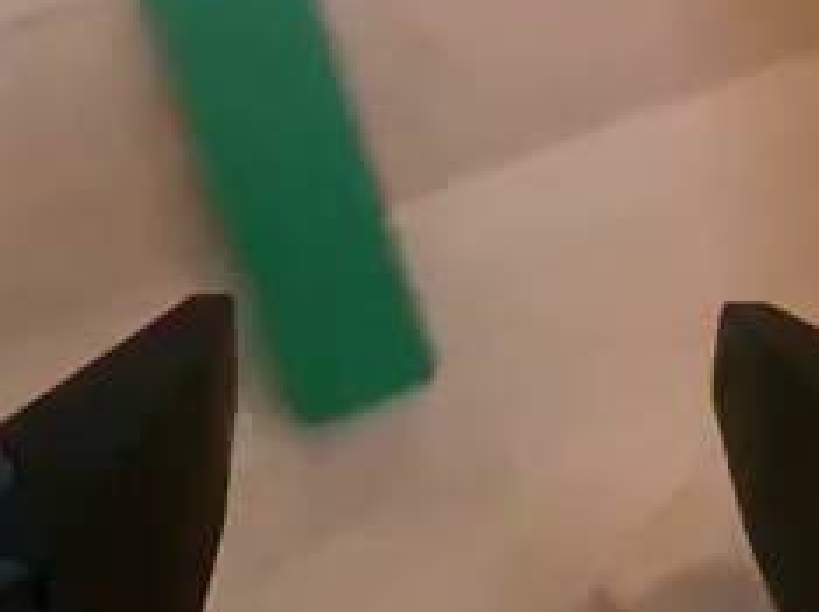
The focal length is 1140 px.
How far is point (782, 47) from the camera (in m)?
0.215
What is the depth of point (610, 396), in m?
0.207
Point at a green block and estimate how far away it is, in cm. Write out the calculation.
Position in the image: (232, 5)
Edge pixels: (217, 206), (366, 156)
Span in pixels = √((366 − 217)² + (206 − 156)²) = 157 px
Actual span ≈ 2.6 cm
Depth = focal length × actual span / span in pixels = 1140 × 2.6 / 157 = 18.9 cm
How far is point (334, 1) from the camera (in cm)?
19.1
